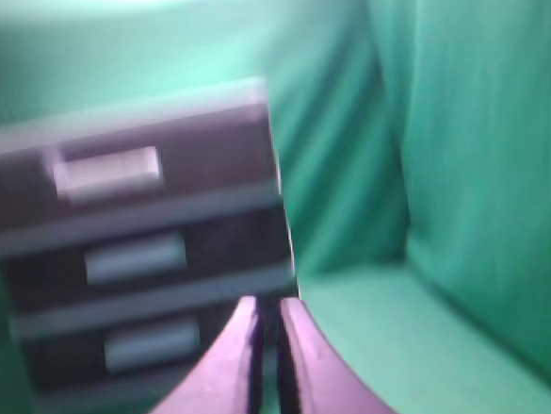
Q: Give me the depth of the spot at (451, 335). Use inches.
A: About 22.6 in.
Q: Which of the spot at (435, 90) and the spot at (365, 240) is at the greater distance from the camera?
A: The spot at (365, 240).
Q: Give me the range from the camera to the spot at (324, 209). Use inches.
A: About 28.6 in.
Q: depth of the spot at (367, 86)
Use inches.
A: About 26.8 in.
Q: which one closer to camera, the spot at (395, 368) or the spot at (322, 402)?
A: The spot at (322, 402).
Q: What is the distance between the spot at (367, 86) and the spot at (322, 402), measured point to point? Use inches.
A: About 25.8 in.
